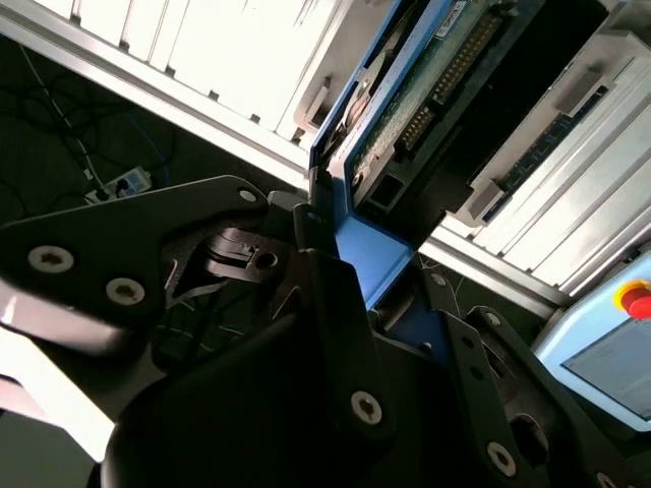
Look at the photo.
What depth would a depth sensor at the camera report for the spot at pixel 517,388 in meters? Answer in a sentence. Measured from the camera, the spot at pixel 517,388 is 0.104 m away.
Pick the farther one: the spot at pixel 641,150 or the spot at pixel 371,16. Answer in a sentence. Between the spot at pixel 641,150 and the spot at pixel 371,16, the one lying at greater depth is the spot at pixel 641,150.
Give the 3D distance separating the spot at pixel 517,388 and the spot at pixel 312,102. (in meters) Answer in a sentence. The vector from the spot at pixel 517,388 to the spot at pixel 312,102 has a length of 0.286 m.
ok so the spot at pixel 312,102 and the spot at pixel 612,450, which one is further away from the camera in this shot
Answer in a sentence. Of the spot at pixel 312,102 and the spot at pixel 612,450, the one sitting further away is the spot at pixel 312,102.
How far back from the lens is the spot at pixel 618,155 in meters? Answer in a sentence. The distance between the camera and the spot at pixel 618,155 comes out to 0.359 m.
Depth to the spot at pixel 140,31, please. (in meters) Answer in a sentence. The distance between the camera and the spot at pixel 140,31 comes out to 0.322 m.
